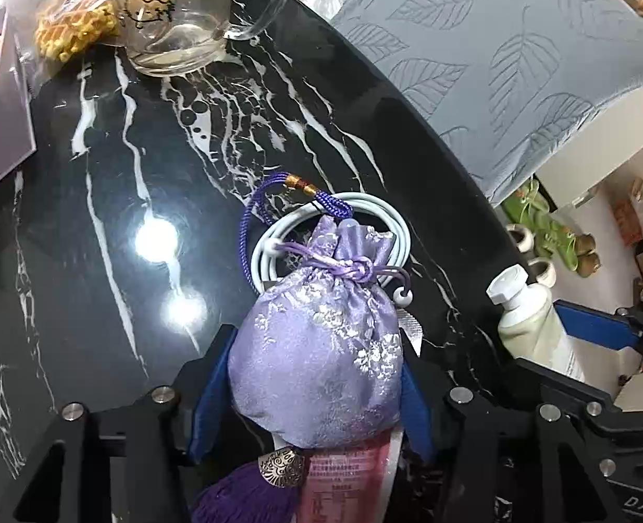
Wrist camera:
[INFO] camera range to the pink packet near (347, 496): 4.1 in
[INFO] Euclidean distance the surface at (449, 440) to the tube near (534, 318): 3.2 in
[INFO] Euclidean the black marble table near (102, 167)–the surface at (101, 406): 4.8 in
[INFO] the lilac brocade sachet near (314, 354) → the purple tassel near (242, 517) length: 3.2 in
